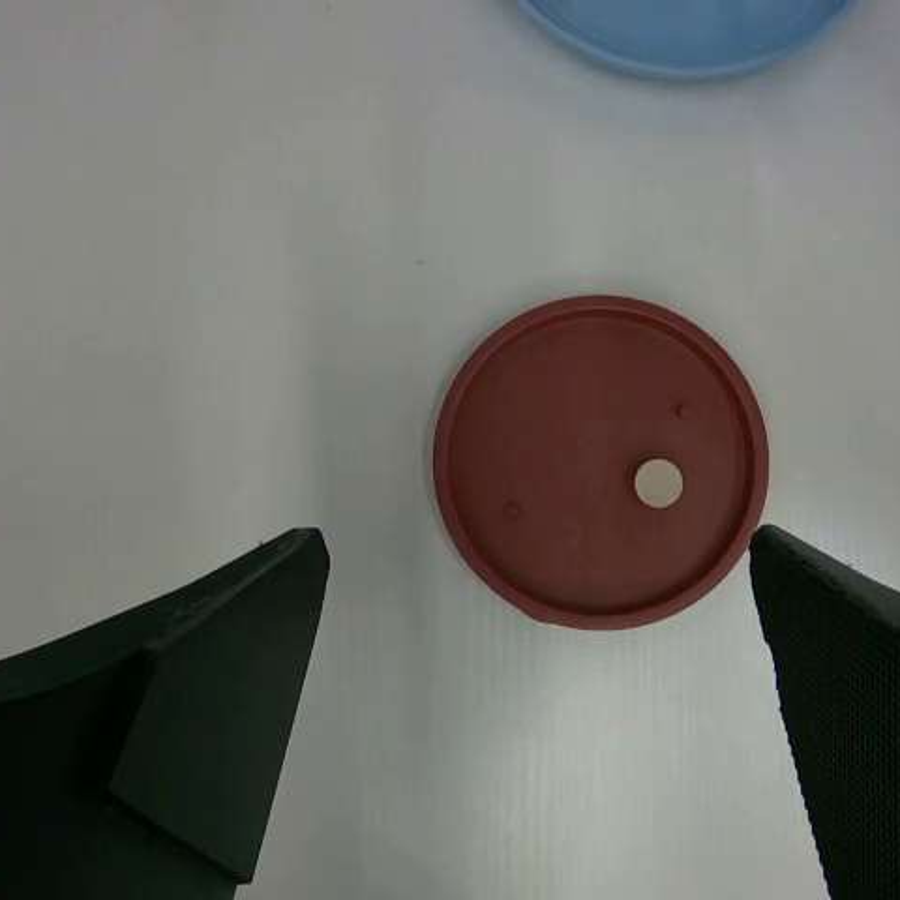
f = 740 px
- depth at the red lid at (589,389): 0.32m
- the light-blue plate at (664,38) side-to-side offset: 0.06m to the right
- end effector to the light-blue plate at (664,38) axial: 0.28m
